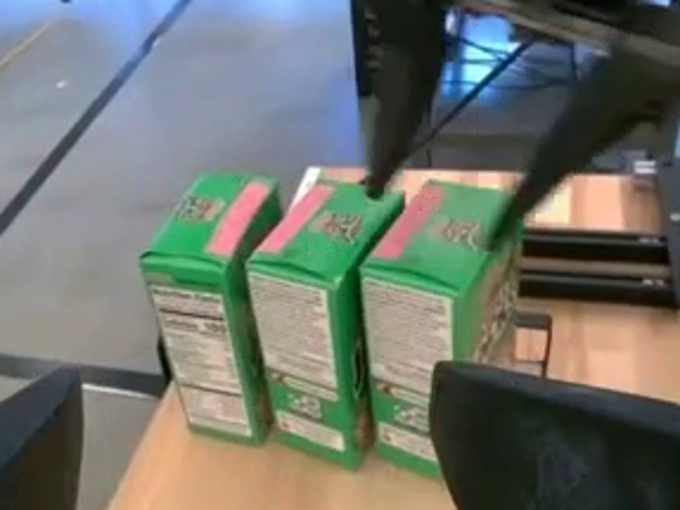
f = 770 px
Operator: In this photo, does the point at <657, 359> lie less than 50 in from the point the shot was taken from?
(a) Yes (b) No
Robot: a
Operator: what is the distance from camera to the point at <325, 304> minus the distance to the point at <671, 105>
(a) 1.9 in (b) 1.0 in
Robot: a
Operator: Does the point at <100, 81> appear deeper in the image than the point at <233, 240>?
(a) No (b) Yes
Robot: b
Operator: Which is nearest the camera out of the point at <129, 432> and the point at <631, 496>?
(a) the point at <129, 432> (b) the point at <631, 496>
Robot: b
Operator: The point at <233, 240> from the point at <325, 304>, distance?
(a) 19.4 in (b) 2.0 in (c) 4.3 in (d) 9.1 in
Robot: b
